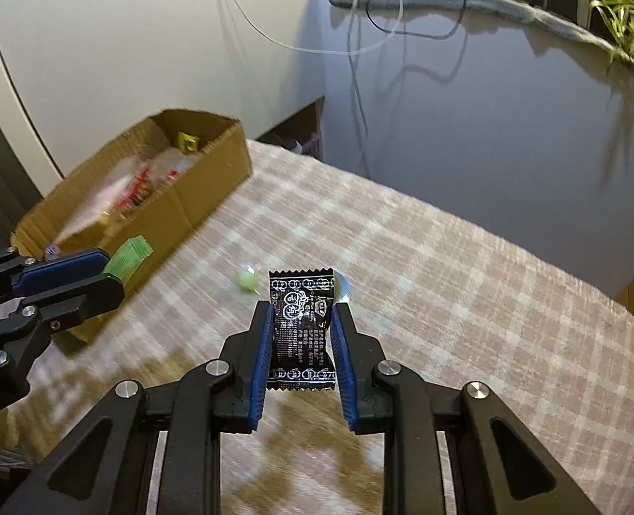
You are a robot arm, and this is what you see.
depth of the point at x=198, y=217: 27.0 cm
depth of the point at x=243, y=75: 48.6 cm
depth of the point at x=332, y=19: 52.8 cm
